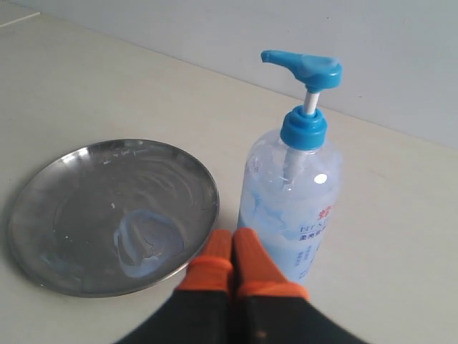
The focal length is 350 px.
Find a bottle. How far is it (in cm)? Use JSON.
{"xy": [291, 179], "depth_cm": 28.9}
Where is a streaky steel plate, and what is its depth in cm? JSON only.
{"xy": [117, 215], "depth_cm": 46.7}
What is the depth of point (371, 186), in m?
0.54
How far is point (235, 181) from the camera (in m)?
0.53
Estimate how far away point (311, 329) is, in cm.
6.5
